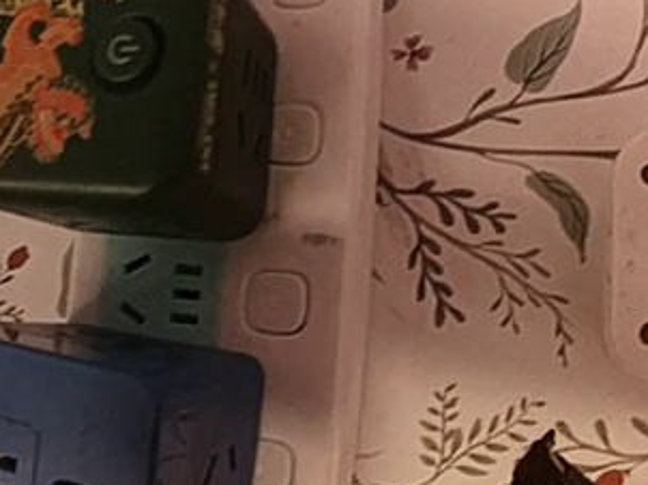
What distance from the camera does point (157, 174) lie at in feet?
0.410

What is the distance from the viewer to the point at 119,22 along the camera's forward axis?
125mm

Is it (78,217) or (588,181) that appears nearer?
(78,217)

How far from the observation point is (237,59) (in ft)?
0.481

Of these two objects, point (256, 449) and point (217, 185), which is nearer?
point (217, 185)

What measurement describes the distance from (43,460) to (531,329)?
12.8 centimetres

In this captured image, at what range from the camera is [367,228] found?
0.610 ft

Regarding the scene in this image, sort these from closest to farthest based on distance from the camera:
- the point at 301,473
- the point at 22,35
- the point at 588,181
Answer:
the point at 22,35
the point at 301,473
the point at 588,181

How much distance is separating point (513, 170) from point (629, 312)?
51mm

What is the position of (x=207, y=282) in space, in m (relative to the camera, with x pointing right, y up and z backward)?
(-0.029, -0.010, -0.182)

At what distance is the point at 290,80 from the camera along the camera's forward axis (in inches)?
7.14

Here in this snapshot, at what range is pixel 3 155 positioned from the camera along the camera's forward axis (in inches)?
5.11

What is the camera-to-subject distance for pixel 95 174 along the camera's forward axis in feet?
0.412

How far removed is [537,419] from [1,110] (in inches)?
6.05

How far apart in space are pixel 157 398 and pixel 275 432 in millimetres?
60

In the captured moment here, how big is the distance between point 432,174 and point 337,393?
2.65 inches

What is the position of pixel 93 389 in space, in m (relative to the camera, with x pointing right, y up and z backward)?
(-0.039, -0.026, -0.121)

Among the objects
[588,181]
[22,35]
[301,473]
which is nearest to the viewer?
[22,35]

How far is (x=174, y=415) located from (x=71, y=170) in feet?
0.156

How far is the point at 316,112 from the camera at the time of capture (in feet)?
0.588

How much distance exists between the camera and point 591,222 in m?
0.192

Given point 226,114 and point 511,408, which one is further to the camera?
point 511,408

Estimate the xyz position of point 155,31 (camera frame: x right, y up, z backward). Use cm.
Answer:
(-3.0, 3.8, -12.5)
